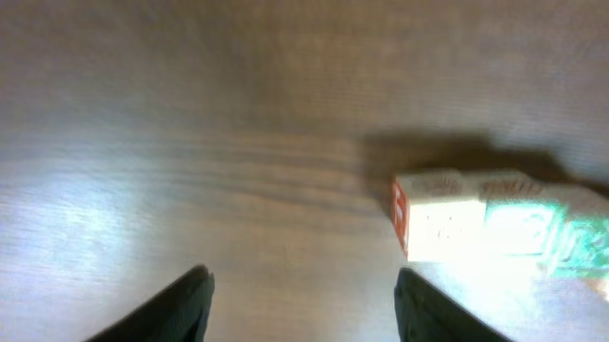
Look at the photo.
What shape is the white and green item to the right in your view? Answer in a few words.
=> Boxy, with straight edges
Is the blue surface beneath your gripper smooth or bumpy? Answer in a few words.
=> It's brown, not blue; looks smooth
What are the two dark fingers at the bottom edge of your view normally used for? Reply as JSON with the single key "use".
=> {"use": "gripping and holding objects"}
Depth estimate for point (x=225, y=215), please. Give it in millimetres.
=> Approximately 171 millimetres
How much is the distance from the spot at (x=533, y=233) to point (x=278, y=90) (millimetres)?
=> Approximately 125 millimetres
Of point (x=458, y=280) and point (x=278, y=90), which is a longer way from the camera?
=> Point (x=458, y=280)
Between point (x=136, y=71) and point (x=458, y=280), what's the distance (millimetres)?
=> Approximately 206 millimetres
